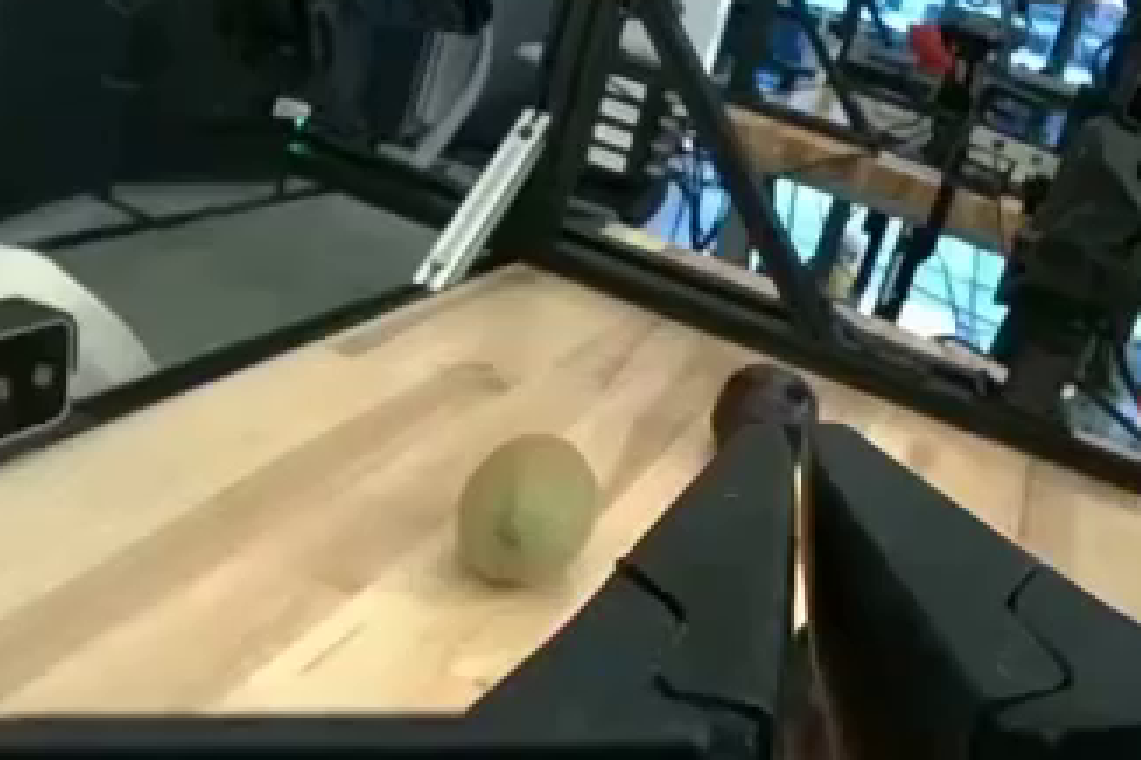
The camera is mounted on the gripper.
<question>If the image were flipped left-to-right, on which side of the olive-green oval fruit at 533,488 would the dark ball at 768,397 be, left or right? Answer in JSON.</question>
<answer>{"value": "left"}</answer>
<question>Pulling a string tight with the dark ball as the anchor and the olive-green oval fruit at 533,488 as the far end, which way does it stretch in the image, left or right? Answer in JSON.</question>
<answer>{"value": "left"}</answer>
